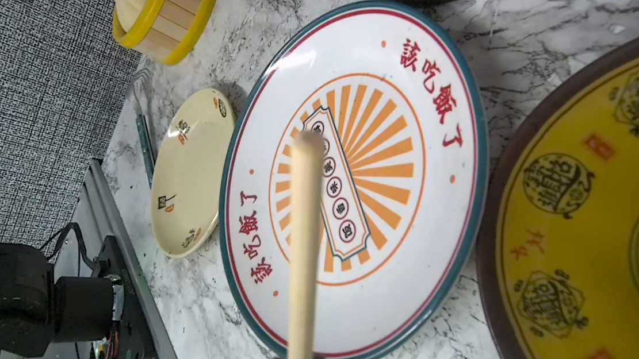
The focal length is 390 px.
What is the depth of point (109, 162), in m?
0.616
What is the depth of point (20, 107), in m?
0.607
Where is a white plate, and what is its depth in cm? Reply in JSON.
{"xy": [372, 80], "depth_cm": 23.9}
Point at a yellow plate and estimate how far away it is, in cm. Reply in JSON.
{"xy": [199, 130], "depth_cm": 40.0}
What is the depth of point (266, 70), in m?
0.295
